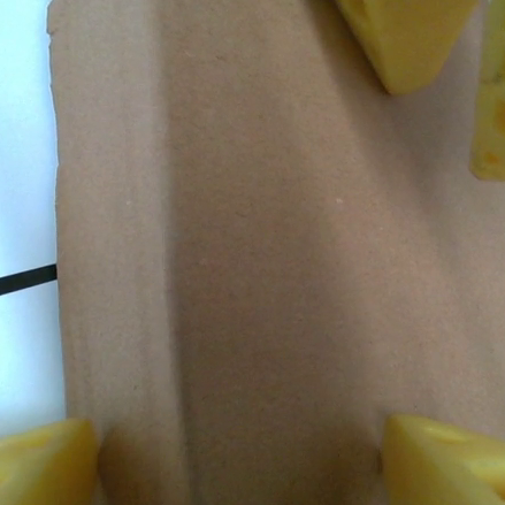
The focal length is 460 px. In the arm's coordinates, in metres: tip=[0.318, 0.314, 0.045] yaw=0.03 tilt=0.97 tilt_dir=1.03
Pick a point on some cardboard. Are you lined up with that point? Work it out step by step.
Cardboard: at (262, 281)
Spot straight below the gripper: (237, 441)
Error right in the image: about -0.004 m
Error up in the image: about 0.031 m
Image right, in the arm's axes = (cos(yaw), sin(yaw)) = (cos(0.03), sin(0.03)) = (1.000, 0.030)
Image up, in the arm's axes = (-sin(yaw), cos(yaw)) = (-0.030, 1.000)
Move = error right * image right + error up * image up = -0.004 * (1.000, 0.030) + 0.031 * (-0.030, 1.000) = (-0.005, 0.031) m
Goal = tip + move = (0.318, 0.314) + (-0.005, 0.031) = (0.313, 0.345) m
Length of the move = sqrt((-0.005)^2 + 0.031^2) = 0.031 m
Lined up (within 0.02 m)? 0.031 >= 0.02, so no
